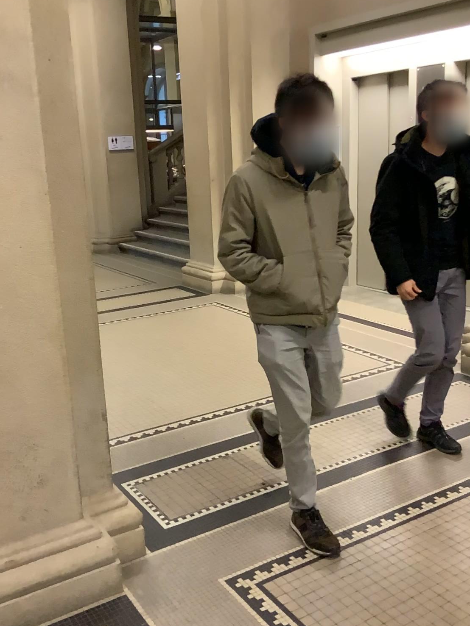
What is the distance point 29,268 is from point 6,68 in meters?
0.63

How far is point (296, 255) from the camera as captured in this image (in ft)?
8.39

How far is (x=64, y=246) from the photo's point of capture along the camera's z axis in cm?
234

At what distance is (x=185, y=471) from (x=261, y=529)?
2.12ft

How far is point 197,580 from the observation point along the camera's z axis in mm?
2546

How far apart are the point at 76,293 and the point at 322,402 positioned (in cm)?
113

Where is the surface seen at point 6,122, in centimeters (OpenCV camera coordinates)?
(-71, -60, 208)

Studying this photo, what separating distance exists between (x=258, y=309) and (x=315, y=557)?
98 cm

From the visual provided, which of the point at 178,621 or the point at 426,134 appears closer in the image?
the point at 178,621

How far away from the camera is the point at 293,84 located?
249 centimetres

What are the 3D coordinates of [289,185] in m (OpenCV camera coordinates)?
(0.21, -0.48, 2.55)

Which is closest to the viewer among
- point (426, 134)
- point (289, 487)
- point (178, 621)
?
point (178, 621)

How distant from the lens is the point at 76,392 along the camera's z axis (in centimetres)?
252

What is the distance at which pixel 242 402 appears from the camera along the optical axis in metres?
4.36

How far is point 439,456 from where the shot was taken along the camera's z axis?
11.4 feet

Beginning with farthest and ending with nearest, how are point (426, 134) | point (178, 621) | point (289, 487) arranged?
1. point (426, 134)
2. point (289, 487)
3. point (178, 621)

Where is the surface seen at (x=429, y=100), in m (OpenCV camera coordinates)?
(0.91, -1.00, 3.18)

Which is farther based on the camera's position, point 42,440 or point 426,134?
point 426,134

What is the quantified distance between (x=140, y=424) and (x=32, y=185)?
210cm

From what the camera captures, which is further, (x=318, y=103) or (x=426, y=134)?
(x=426, y=134)

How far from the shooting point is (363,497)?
308 cm

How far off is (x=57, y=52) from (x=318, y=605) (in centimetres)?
207

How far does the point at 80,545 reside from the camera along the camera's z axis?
2437 mm
